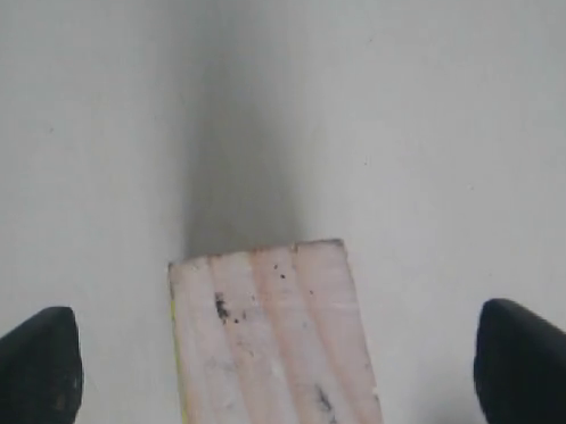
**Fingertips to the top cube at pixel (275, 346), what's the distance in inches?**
about 1.0 inches

